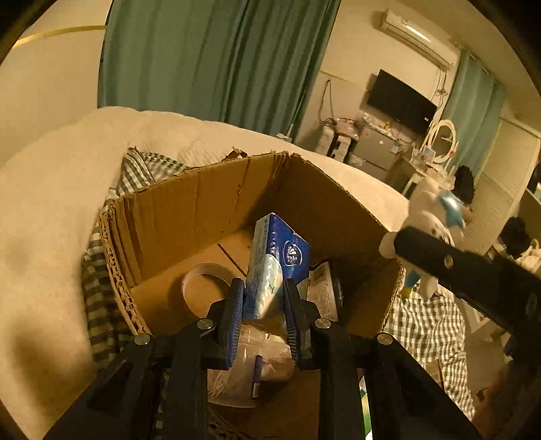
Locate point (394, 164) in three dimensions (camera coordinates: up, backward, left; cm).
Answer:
(71.4, -180.5, -140.4)

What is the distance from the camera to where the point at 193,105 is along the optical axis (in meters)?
1.521

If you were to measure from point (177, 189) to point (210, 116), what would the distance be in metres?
2.139

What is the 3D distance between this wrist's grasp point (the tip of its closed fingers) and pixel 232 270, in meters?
0.175

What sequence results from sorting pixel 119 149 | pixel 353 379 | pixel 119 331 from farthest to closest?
pixel 119 149 → pixel 119 331 → pixel 353 379

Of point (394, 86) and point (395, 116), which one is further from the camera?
point (395, 116)

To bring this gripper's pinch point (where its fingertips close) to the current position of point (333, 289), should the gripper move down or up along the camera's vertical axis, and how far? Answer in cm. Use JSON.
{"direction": "down", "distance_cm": 4.2}

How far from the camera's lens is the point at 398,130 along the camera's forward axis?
1624 millimetres

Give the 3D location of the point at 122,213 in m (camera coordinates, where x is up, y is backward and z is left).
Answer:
(0.016, -0.150, 0.121)

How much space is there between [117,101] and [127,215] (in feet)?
3.587

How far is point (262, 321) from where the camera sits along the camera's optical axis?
96 mm

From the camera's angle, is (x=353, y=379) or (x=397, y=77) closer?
(x=353, y=379)

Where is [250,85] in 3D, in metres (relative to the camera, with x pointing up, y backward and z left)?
(1.569, -1.830, 0.132)

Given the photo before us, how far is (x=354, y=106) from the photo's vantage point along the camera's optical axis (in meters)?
1.650

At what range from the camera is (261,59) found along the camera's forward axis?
161.6 cm

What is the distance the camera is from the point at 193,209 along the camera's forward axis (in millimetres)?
225

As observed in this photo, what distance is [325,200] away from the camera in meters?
0.280

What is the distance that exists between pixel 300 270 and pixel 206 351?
0.257 ft

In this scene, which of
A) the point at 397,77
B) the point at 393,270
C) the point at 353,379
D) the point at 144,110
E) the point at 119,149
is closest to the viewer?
the point at 353,379

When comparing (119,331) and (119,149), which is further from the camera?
(119,149)

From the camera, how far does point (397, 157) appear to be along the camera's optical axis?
1.789m

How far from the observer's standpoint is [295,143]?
6.850 ft

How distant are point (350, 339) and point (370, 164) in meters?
1.948

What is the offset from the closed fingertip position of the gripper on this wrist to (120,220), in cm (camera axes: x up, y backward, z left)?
(4.4, -2.1, 12.5)

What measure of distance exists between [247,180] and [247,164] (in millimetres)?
27

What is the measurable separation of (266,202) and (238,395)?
27.6 centimetres

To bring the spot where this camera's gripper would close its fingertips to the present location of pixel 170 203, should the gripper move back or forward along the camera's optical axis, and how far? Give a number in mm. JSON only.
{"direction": "forward", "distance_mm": 60}
